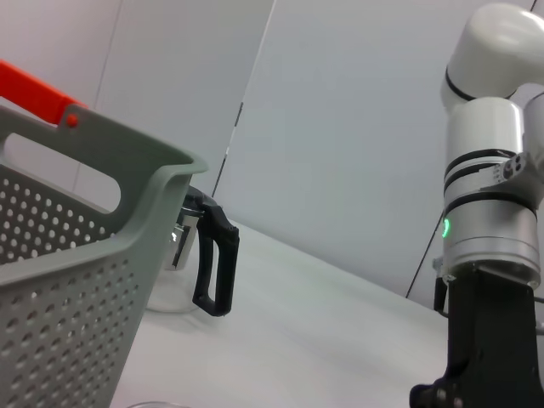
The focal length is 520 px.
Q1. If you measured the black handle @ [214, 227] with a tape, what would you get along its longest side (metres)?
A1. 0.11 metres

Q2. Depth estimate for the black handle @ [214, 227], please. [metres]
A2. 0.50 metres

